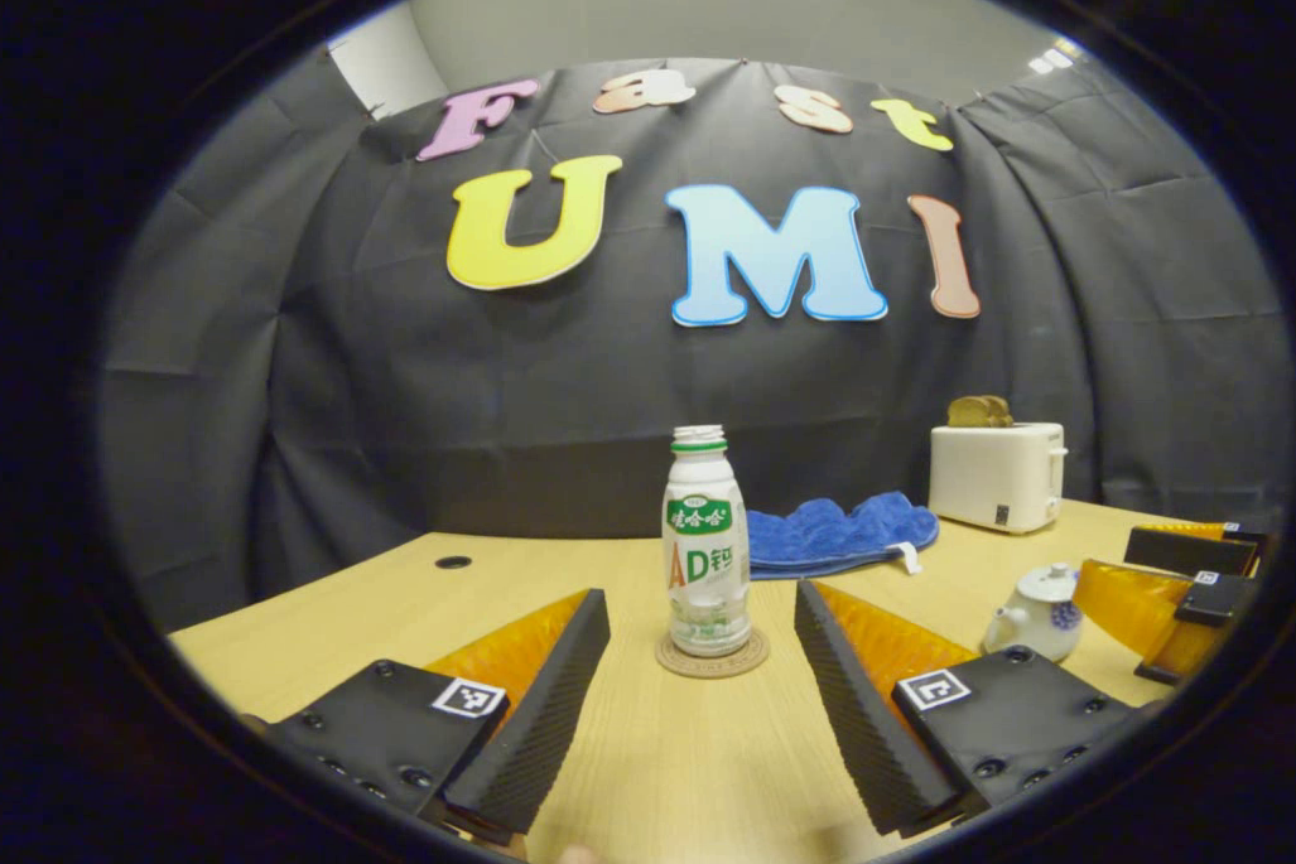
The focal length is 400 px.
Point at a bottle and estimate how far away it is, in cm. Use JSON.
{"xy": [708, 549], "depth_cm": 23.5}
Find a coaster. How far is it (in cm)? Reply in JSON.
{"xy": [713, 667], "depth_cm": 24.0}
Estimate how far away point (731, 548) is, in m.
0.241
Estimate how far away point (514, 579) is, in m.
0.412
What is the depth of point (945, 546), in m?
0.429
